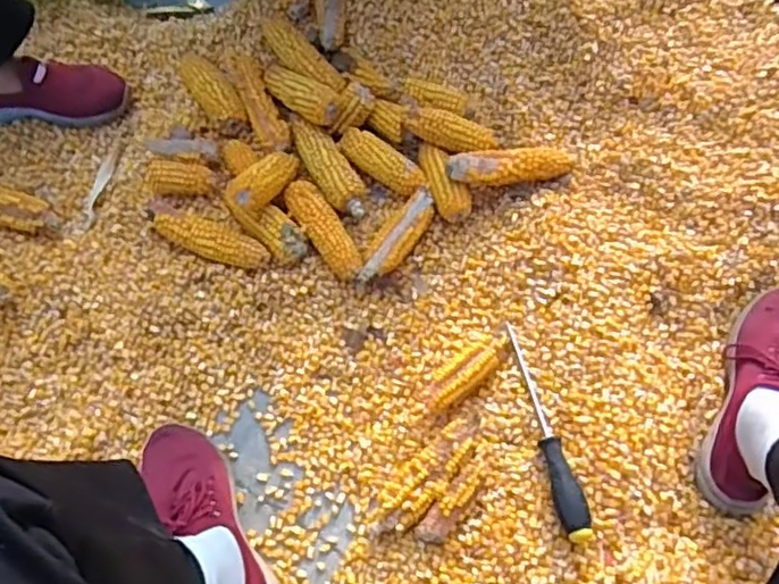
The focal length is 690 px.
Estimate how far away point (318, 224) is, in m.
0.86
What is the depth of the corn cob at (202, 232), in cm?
86.1
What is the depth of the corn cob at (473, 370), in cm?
79.9
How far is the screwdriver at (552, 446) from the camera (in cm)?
75.1
